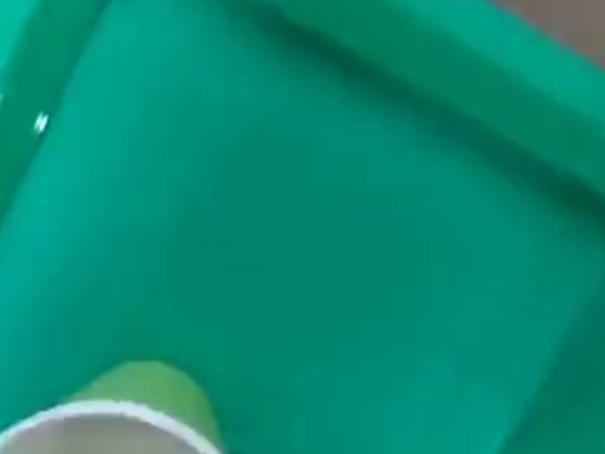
Between the point at <68, 434> and the point at <106, 153>, the more distant from the lens is the point at <106, 153>.
The point at <68, 394> is at a depth of 9.3 in.
The camera is separated from the point at <32, 210> by 9.2 in.
The depth of the point at <267, 333> is 9.6 in.
